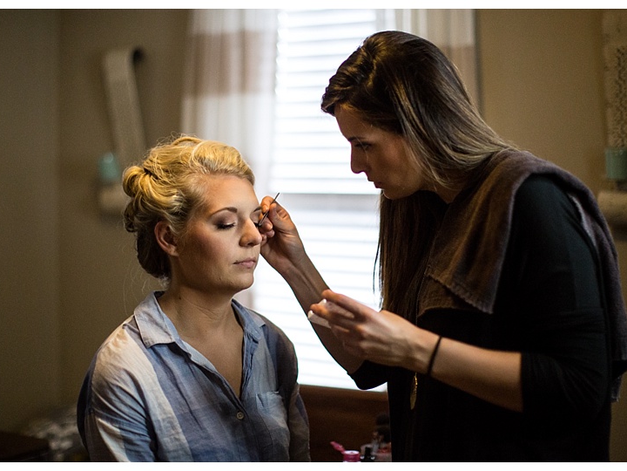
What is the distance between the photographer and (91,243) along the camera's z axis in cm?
334

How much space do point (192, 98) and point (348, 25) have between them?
751 mm

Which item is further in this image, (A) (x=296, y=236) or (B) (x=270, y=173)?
(B) (x=270, y=173)

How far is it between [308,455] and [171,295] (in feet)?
1.70

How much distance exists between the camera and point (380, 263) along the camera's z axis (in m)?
1.52

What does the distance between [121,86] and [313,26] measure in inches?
36.2

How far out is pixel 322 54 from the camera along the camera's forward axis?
9.39ft

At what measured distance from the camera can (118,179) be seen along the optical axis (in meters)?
3.17

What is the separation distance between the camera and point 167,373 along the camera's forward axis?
4.81 feet

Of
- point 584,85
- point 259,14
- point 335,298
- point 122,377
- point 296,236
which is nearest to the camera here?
point 335,298

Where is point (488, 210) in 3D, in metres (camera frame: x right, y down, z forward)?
(0.29, -0.04, 1.15)

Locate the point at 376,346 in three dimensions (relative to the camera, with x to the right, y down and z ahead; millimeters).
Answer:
(104, 182, 1121)

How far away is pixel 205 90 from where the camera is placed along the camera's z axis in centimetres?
298

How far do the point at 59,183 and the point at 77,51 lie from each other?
640mm

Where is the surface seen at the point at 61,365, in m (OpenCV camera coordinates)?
(-1.26, 0.64, 3.43)

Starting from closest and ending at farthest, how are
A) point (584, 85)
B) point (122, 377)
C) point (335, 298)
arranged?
point (335, 298) < point (122, 377) < point (584, 85)

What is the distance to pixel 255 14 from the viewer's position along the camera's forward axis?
9.50 feet

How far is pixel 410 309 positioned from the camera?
1.38 meters

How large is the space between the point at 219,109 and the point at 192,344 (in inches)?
64.6

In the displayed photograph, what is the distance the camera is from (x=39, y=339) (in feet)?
10.9

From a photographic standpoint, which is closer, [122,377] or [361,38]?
[122,377]

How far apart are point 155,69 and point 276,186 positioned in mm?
809

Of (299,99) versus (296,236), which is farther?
(299,99)
